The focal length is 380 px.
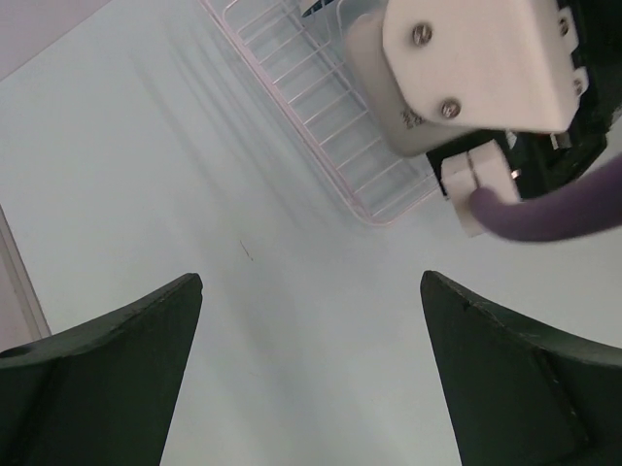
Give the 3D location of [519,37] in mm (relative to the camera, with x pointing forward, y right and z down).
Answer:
(87, 47, -46)

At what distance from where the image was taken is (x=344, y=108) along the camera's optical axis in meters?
0.394

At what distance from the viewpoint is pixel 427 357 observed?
1.138 ft

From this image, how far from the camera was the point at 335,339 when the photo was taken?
1.197 ft

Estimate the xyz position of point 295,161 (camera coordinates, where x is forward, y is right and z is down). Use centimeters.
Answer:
(39.6, -1.9, -7.8)

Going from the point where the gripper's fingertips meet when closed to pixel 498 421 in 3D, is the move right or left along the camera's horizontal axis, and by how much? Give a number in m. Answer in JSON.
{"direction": "right", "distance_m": 0.045}

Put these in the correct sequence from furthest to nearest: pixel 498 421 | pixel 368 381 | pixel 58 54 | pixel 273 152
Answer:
pixel 58 54 > pixel 273 152 > pixel 368 381 > pixel 498 421

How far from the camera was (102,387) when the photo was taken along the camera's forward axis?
80 mm

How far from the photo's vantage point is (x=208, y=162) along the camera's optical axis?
418 millimetres

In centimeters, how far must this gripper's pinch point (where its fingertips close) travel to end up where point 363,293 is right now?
22.5

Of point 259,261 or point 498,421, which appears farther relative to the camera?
point 259,261

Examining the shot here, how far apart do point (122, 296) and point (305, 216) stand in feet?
0.730

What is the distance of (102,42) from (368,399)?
0.522m

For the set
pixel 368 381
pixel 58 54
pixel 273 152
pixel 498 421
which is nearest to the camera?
pixel 498 421

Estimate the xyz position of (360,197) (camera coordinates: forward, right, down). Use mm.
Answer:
(378, 45, -38)

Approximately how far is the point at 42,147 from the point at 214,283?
29.5cm

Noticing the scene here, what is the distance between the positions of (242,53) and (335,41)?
0.107 metres

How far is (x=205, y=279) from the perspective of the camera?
399 millimetres

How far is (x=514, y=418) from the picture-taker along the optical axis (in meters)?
0.081

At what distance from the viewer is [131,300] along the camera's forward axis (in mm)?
414

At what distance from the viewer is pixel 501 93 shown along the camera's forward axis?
0.312ft

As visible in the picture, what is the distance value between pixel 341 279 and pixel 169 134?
257 millimetres

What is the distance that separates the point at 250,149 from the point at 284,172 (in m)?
0.048

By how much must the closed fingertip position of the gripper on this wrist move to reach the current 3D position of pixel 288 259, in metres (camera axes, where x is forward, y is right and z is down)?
(0.235, -0.025, 0.006)

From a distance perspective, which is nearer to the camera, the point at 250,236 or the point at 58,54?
the point at 250,236

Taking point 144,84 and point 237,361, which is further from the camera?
point 144,84

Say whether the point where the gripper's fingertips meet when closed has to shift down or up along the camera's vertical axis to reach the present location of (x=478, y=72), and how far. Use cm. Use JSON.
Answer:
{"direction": "up", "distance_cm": 5.9}
